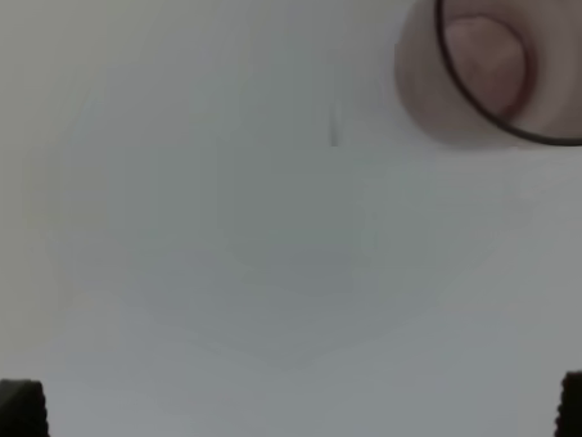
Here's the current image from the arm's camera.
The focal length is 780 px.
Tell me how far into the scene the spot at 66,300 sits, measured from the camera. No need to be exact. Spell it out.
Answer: Twelve inches.
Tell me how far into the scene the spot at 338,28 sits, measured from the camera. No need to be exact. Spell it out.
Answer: Twelve inches.
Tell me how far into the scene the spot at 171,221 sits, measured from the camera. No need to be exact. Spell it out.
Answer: Twelve inches.
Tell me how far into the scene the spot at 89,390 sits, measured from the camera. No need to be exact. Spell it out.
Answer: Twelve inches.
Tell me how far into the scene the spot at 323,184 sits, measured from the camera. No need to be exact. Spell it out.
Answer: Twelve inches.
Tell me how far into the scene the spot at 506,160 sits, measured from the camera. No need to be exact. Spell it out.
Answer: Twelve inches.
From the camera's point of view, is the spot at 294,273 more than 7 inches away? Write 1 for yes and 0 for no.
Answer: 1
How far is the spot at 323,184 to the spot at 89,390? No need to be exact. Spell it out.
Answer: Five inches.
